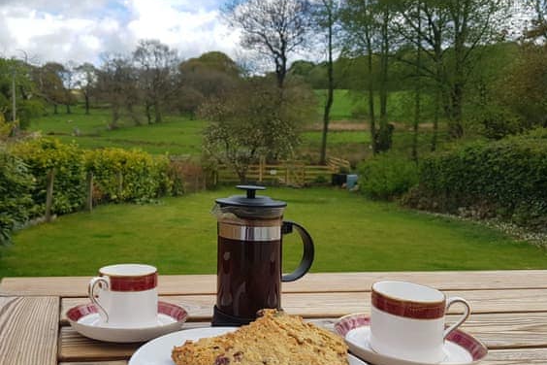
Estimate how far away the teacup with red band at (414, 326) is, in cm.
76.9
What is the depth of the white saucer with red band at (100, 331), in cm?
83.1
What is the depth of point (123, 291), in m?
0.838
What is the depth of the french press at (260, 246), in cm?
87.4
